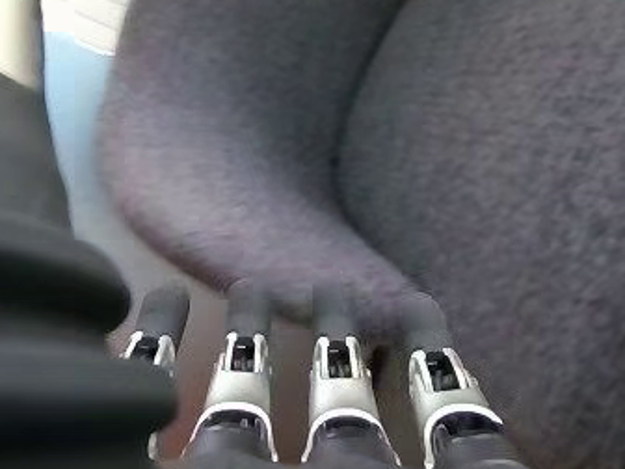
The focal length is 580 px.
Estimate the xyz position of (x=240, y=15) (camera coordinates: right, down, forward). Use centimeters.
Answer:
(-10.8, -32.9, 84.2)

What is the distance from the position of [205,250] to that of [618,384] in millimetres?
332

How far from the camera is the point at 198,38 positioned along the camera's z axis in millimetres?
833

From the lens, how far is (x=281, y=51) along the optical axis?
85.9cm

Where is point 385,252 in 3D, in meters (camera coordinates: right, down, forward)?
(0.076, 0.018, 0.624)

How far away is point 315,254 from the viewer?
21.62 inches

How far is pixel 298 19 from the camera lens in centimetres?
85.8

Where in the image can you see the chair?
[555,138]

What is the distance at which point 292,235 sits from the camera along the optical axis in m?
0.55

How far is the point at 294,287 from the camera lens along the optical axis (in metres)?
0.54

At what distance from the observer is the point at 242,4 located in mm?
840

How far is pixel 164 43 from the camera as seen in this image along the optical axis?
0.82 m
